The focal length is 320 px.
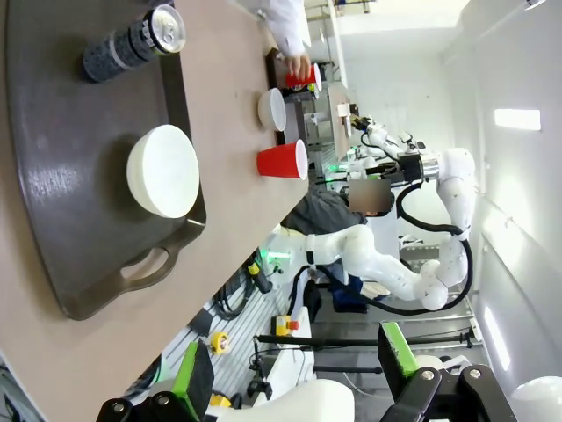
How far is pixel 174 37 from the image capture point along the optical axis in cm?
26.3

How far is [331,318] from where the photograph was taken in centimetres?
375.6

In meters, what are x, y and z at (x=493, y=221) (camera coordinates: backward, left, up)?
(-3.247, -2.557, -0.063)

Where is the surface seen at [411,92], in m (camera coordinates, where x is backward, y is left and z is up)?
(-4.323, -1.988, 1.870)

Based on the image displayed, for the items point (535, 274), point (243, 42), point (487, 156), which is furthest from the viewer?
point (487, 156)

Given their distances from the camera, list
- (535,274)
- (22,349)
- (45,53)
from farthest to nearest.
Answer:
1. (535,274)
2. (45,53)
3. (22,349)

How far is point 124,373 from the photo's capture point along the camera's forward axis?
1.053ft

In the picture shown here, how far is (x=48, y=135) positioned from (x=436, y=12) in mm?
4512

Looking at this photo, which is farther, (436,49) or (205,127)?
(436,49)

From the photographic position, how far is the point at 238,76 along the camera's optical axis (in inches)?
26.75

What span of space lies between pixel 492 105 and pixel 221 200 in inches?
146.67

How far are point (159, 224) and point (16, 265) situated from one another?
21.9cm

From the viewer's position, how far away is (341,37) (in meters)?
3.734

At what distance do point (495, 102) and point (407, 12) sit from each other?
1.614 m

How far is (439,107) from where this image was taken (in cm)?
428.6

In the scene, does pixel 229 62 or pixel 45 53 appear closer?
pixel 45 53

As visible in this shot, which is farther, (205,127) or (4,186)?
(205,127)

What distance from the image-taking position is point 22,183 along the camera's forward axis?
212mm

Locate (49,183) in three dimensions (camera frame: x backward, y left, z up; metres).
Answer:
(-0.248, 0.221, 0.031)

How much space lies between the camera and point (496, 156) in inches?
120.47

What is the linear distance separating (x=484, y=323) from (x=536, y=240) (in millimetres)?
1548

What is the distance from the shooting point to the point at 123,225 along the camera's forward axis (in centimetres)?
34.7

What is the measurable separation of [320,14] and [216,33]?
380.0 cm
